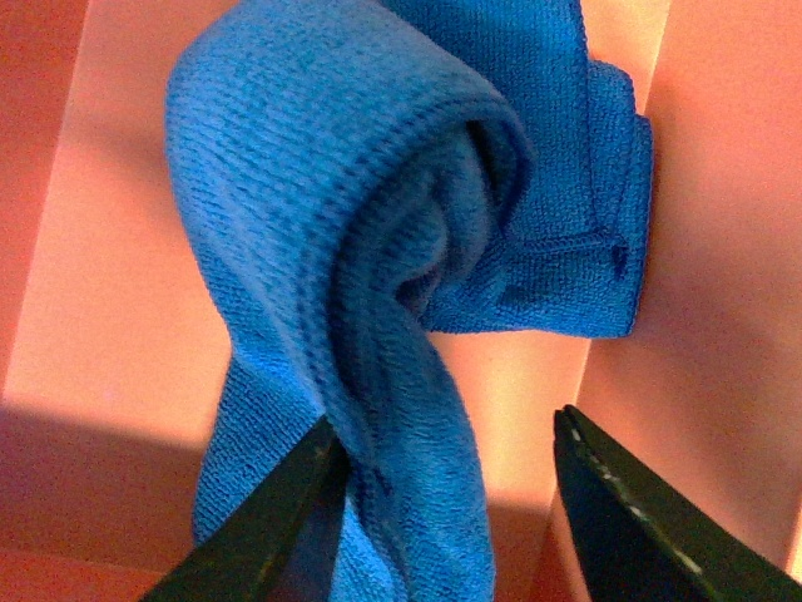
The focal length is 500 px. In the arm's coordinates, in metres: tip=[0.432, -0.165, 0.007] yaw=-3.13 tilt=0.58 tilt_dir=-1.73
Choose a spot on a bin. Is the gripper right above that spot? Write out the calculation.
Bin: at (102, 289)
Where the gripper would land: (440, 418)
Gap right in the picture ≈ -0.105 m
Gap up in the picture ≈ 0.030 m
Picture right, in the arm's axes = (cos(yaw), sin(yaw)) = (cos(-3.13), sin(-3.13)) = (-1.000, -0.012)
Picture up, in the arm's axes = (-sin(yaw), cos(yaw)) = (0.012, -1.000)
Move = gap right × picture right + gap up × picture up = -0.105 × (-1.000, -0.012) + 0.030 × (0.012, -1.000) = (0.105, -0.029) m
New position = tip + move = (0.432, -0.165) + (0.105, -0.029) = (0.537, -0.194) m
Length of the move = √(0.105² + (-0.029)²) = 0.109 m
Lined up (within 0.02 m)? 0.109 ≥ 0.02, so no
